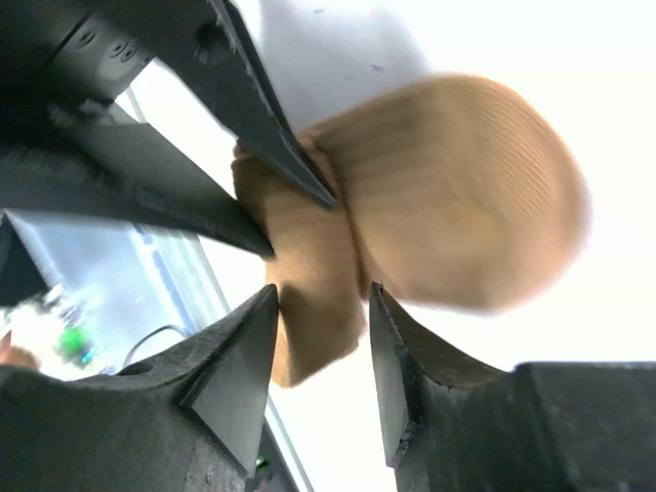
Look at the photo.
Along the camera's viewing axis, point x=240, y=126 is 10.7 cm out.
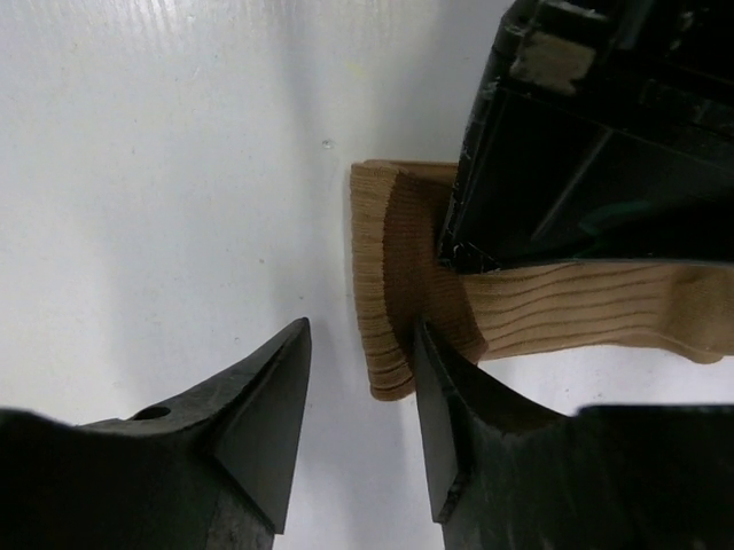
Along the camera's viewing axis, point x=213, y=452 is 6.6 cm out.
